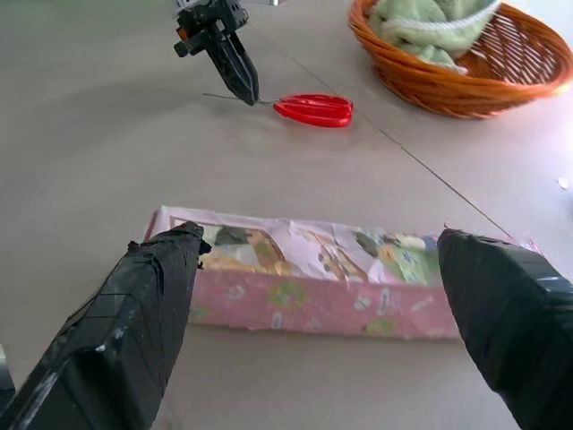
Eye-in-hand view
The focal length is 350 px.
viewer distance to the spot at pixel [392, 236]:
9.4 inches.
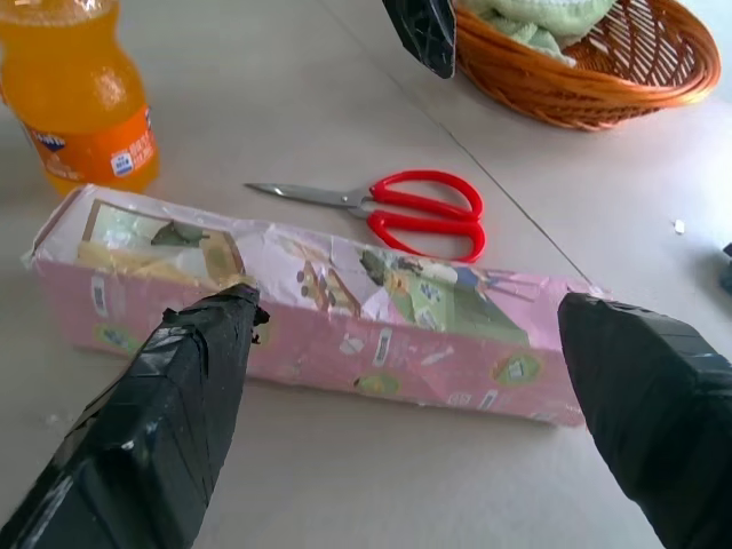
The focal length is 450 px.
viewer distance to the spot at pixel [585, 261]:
12.5 inches.
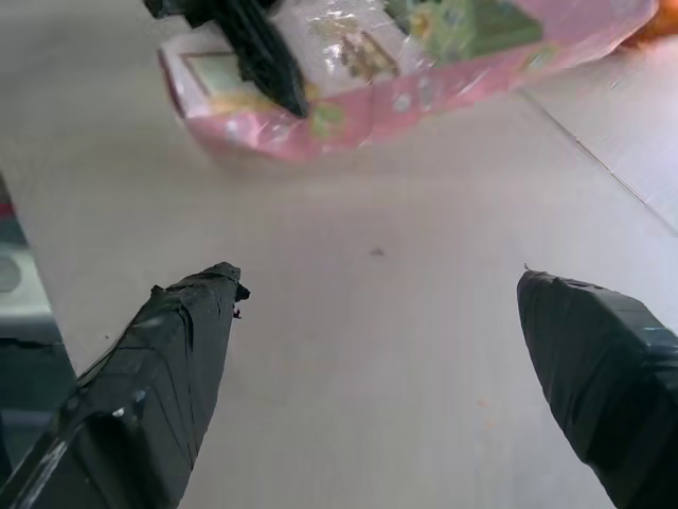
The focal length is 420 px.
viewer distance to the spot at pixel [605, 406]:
2.7 inches.
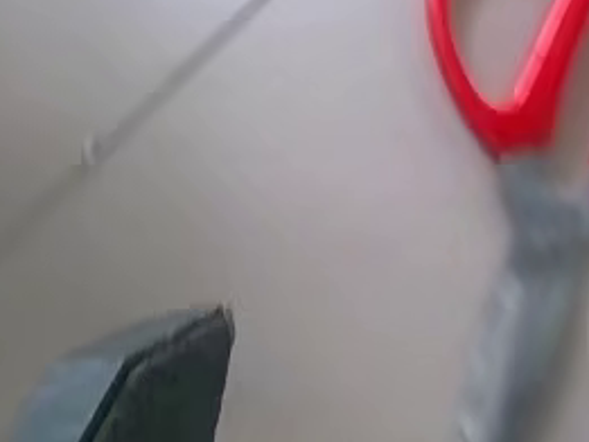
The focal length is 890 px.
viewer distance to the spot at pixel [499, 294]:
6.6 inches.
